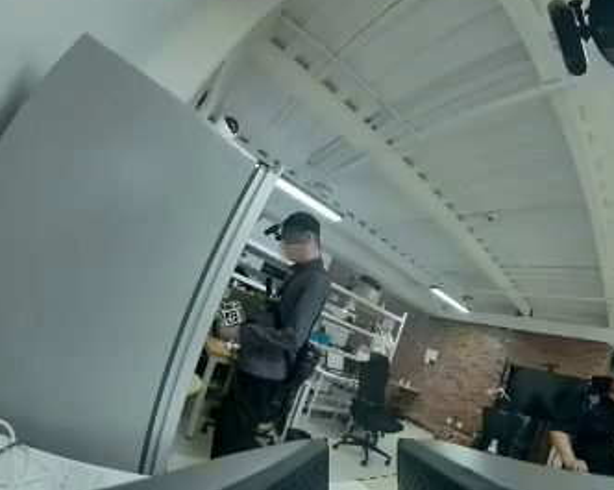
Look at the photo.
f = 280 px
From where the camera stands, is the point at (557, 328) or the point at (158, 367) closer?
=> The point at (158, 367)
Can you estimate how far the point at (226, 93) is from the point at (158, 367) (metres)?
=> 2.87 m
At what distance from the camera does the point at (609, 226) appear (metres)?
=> 1.65 m
